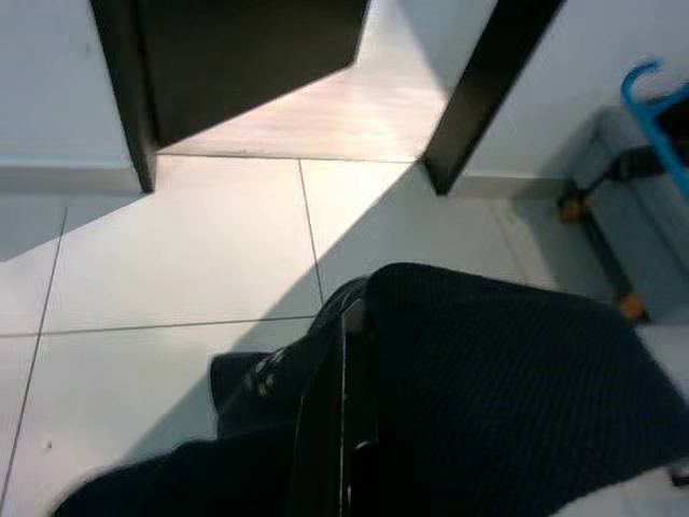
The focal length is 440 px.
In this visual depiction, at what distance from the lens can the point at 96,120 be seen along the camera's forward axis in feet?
2.831

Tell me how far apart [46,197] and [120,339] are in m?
0.391

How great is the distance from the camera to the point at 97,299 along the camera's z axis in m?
0.885

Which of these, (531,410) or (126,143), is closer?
(531,410)

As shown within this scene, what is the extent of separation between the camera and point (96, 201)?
3.281 feet

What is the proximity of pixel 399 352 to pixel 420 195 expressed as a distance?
1.216 m

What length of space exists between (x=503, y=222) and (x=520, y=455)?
1299mm

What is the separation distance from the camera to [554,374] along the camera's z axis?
7.2 cm

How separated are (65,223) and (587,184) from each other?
1.289 meters

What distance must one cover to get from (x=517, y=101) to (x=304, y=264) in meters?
0.622

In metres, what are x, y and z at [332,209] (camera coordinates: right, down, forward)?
(-0.039, -0.128, 1.155)

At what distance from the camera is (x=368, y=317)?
9.4cm

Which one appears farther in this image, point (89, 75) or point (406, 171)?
point (406, 171)

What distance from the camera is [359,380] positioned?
0.078 meters

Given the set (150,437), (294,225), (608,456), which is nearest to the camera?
(608,456)

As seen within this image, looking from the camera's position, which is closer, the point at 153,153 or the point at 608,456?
the point at 608,456

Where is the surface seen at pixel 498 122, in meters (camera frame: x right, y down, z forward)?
(0.368, -0.329, 1.059)

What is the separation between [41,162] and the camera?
36.40 inches

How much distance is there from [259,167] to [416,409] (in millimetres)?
1163

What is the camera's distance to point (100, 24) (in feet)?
2.354

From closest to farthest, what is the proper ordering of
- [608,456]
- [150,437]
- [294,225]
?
[608,456] < [150,437] < [294,225]

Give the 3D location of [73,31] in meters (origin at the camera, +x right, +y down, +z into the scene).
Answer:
(-0.446, -0.371, 0.716)

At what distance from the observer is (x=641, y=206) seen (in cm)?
100.2
